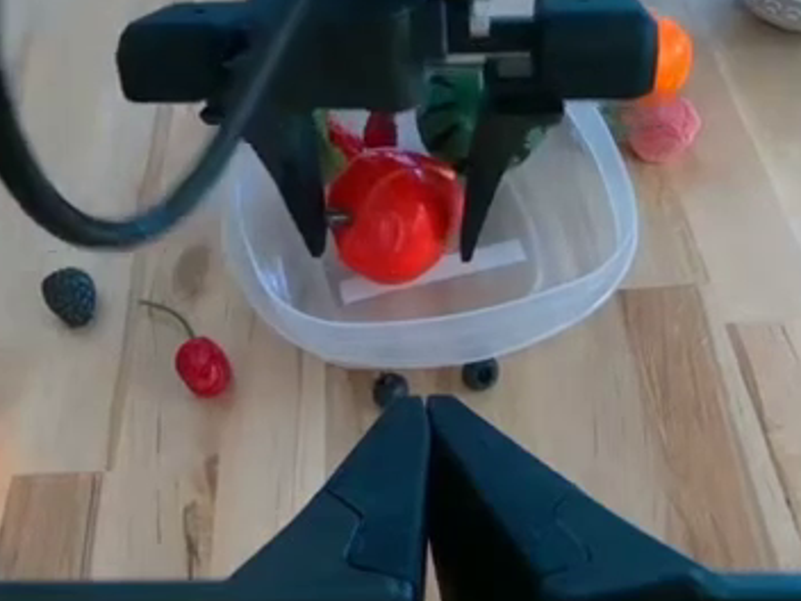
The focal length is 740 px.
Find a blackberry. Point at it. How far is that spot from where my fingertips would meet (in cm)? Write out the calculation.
Where the fingertips would meet: pixel (435, 427), depth ≈ 10.9 cm
Blackberry: pixel (67, 287), depth ≈ 34.1 cm
Ahead = object depth - fingertip depth = 34.1 - 10.9 = 23.2 cm
Right of the fingertips ≈ -14.8 cm
Down from the fingertips ≈ -2.5 cm
Straight-line distance = √(ahead² + right² + down²) = √(23.2² + (-14.8)² + (-2.5)²) = 27.6 cm
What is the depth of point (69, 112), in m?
0.439
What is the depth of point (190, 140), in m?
0.417
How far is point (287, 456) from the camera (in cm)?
30.4
